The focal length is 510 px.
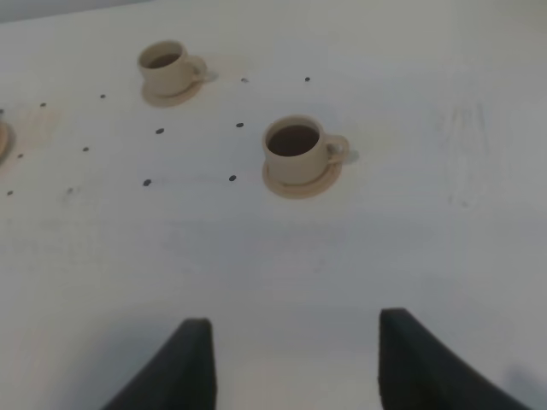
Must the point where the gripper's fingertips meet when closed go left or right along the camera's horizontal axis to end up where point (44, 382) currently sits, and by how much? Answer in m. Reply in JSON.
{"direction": "left", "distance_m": 0.044}

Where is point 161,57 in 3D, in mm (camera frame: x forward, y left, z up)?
(615, 130, 179)

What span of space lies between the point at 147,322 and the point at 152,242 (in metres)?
0.084

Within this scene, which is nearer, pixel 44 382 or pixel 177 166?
pixel 44 382

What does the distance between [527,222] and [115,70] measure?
0.532 meters

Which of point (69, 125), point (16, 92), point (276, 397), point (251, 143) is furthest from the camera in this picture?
point (16, 92)

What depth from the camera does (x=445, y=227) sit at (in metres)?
0.415

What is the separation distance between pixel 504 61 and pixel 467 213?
20.2 cm

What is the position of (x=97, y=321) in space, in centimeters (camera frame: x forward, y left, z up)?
(43.3, 14.5, -9.5)

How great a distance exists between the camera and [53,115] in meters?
0.652

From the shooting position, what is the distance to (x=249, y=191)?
1.611 ft

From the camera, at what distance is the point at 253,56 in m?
0.635

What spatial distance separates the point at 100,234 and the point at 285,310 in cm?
20.9

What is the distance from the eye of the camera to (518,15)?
0.567 m

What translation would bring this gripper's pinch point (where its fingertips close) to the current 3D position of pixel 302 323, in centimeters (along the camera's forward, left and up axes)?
(26.9, -1.9, -5.6)

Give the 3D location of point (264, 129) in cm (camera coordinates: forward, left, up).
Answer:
(54.4, 0.8, 8.3)

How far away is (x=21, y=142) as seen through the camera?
63.1cm

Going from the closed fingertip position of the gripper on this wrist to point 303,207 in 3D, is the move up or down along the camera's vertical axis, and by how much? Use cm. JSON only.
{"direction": "up", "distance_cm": 3.1}

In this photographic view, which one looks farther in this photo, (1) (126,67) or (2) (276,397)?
(1) (126,67)

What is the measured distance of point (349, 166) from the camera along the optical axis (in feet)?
1.581

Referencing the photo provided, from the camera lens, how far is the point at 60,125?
63.5 cm

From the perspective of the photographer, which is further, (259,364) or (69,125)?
(69,125)

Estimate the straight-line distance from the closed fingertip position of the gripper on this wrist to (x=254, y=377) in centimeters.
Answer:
26.7

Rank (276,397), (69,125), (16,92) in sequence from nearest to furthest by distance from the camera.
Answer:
(276,397), (69,125), (16,92)

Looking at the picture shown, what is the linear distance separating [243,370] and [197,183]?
0.207m

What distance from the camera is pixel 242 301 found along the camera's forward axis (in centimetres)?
41.4

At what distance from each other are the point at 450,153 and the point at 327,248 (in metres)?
0.145
